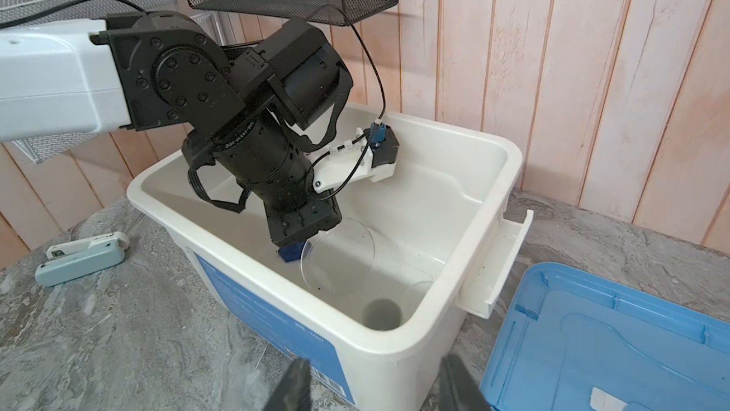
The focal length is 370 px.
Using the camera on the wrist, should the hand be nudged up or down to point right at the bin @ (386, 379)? down
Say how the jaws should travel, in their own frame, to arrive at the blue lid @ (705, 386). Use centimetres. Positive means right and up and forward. +29.6, -22.6, +14.7
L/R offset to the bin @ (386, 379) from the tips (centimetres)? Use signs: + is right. +1.1
